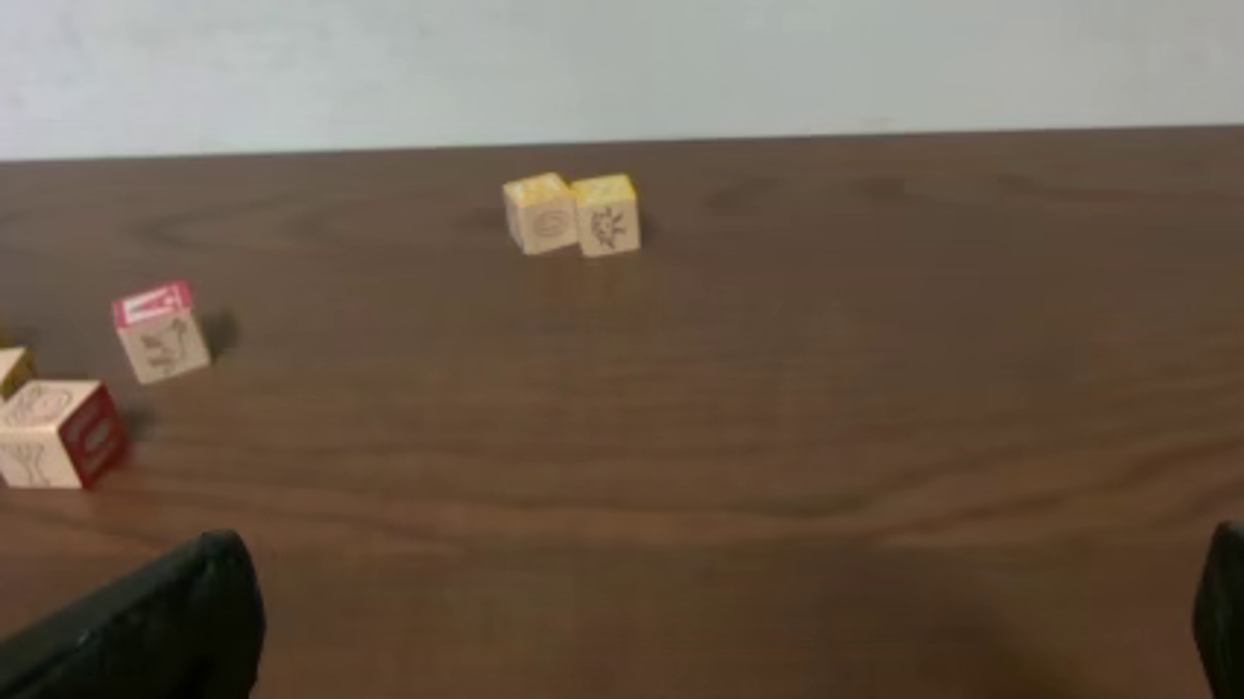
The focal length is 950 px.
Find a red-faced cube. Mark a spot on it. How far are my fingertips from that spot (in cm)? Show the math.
Where the fingertips would meet: pixel (706, 610), depth ≈ 9.5 cm
Red-faced cube: pixel (57, 440), depth ≈ 34.0 cm
Ahead = object depth - fingertip depth = 34.0 - 9.5 = 24.5 cm
Right of the fingertips ≈ -23.5 cm
Down from the fingertips ≈ 2.9 cm
Total distance = sqrt(ahead^2 + right^2 + down^2) = sqrt(24.5^2 + (-23.5)^2 + 2.9^2) = 34.1 cm
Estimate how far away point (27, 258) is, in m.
0.51
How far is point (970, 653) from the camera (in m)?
0.28
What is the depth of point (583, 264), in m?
0.48
